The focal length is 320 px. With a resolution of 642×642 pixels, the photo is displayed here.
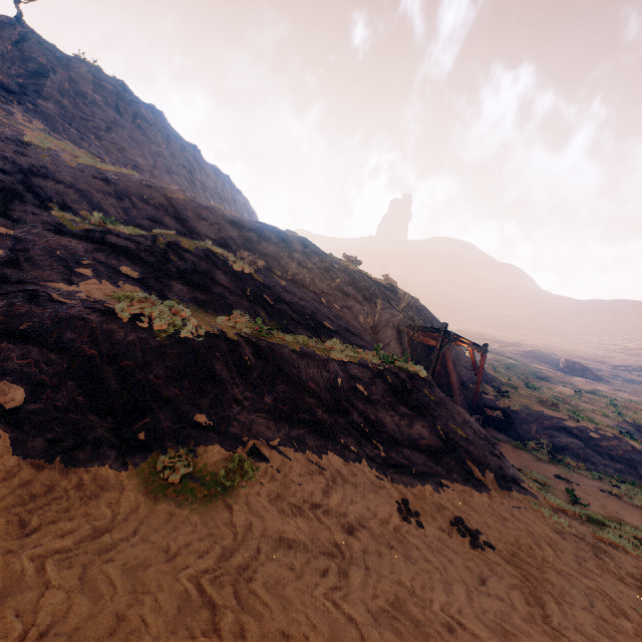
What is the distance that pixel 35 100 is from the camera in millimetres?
21938

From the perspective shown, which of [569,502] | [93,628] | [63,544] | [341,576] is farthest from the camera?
[569,502]

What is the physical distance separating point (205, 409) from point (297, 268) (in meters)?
10.6

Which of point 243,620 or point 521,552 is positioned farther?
point 521,552

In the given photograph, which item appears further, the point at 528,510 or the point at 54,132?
the point at 54,132

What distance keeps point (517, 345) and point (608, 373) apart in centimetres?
1610

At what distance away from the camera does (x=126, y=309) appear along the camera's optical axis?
614 centimetres

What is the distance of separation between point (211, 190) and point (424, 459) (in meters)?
39.0

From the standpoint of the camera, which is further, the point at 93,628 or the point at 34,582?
the point at 34,582

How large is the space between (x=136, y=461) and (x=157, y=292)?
483 centimetres

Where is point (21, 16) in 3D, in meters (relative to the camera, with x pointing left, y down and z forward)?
(24.01, -24.41, 25.73)

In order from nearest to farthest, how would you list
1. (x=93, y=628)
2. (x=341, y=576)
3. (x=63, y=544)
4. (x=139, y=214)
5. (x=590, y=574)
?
(x=93, y=628), (x=63, y=544), (x=341, y=576), (x=590, y=574), (x=139, y=214)

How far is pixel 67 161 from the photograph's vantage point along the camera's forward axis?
1307 centimetres

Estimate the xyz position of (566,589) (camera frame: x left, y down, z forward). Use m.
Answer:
(-3.64, 3.98, 4.77)

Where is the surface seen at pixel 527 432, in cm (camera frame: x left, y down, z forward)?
(-1113, 604, 1733)

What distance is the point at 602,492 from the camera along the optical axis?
12.0 m

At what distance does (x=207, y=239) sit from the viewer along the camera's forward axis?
13.4 meters

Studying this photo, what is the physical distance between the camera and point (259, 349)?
736 cm

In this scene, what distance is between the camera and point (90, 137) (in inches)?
914

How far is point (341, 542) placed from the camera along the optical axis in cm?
435

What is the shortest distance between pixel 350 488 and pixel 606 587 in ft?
14.1

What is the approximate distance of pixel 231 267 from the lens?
11.2m

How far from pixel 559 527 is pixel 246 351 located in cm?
782
